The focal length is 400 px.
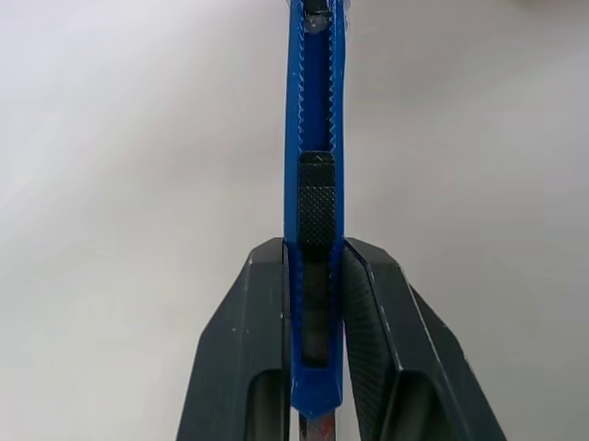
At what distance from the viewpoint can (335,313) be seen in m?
0.09

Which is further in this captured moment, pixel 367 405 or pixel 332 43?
pixel 332 43

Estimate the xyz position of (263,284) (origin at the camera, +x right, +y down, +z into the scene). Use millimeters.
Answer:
(-6, 12, 73)

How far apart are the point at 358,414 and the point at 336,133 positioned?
62mm

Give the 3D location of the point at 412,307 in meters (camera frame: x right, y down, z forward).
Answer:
(0.020, 0.015, 0.067)

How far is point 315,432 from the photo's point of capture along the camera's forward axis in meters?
0.09

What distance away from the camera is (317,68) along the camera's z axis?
99mm

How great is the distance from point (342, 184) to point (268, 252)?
0.02 metres

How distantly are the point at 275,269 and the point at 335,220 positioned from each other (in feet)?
0.07

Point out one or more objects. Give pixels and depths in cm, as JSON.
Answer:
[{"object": "slim dark-blue pen-like cutter", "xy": [314, 134], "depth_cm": 9.6}]

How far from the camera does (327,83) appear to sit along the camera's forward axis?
9.8 centimetres

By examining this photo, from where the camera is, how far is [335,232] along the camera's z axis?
9.0 centimetres

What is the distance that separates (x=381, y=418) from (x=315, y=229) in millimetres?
41

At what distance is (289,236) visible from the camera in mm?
91

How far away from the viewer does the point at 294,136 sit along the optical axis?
0.310 feet

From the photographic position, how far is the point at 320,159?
92 millimetres
